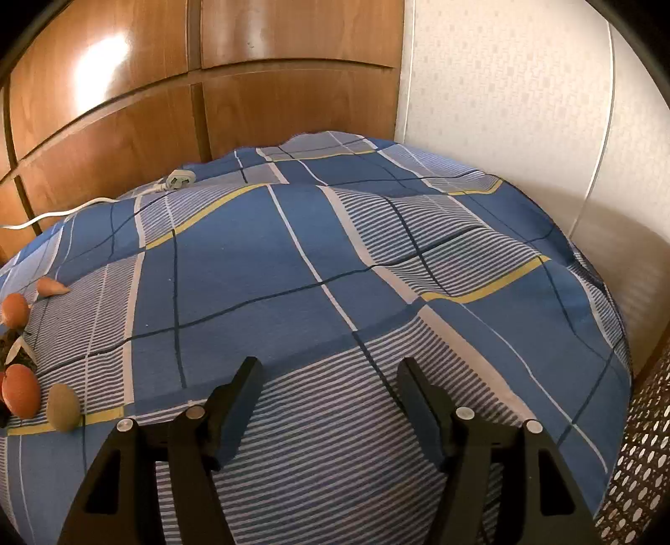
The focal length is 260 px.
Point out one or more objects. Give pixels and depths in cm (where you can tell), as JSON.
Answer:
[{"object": "plug", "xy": [178, 180], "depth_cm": 24.6}, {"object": "greenish fruit", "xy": [63, 408]}, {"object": "perforated basket", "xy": [645, 452]}]

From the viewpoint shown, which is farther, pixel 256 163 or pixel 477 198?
pixel 256 163

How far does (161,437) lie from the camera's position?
0.061 meters

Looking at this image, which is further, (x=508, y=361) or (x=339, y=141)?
(x=339, y=141)

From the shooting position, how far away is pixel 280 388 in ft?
0.364

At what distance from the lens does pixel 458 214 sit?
23.4 cm

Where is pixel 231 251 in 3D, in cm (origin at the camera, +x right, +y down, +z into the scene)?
(-7.3, -3.0, 18.0)

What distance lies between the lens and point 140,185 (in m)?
0.313

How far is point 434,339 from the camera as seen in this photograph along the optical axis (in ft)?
0.387

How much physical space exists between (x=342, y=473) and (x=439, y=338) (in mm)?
76

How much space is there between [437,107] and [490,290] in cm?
39.9

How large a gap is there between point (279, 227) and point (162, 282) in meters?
0.097

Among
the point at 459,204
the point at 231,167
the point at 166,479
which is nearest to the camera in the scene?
the point at 166,479

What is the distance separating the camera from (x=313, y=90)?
1.126ft

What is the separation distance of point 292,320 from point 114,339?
120 millimetres

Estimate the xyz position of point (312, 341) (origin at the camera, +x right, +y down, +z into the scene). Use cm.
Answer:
(-0.9, 2.5, 13.0)

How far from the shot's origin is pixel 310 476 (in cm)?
8.2

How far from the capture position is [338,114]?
1.298 ft
